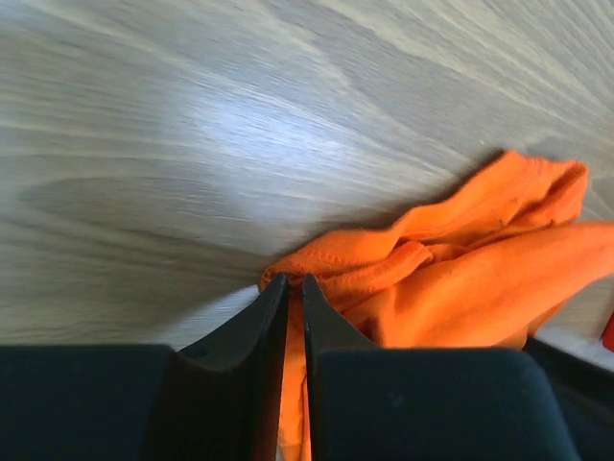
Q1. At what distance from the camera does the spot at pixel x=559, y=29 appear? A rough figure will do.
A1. 20 cm

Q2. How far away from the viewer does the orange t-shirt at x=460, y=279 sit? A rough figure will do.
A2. 18 cm

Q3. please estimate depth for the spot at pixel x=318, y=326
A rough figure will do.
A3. 9 cm

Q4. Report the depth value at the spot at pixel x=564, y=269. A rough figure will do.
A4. 21 cm

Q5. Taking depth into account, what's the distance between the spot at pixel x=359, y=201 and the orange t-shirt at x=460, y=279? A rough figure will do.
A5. 7 cm

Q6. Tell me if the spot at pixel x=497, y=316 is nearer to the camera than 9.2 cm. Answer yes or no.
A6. No

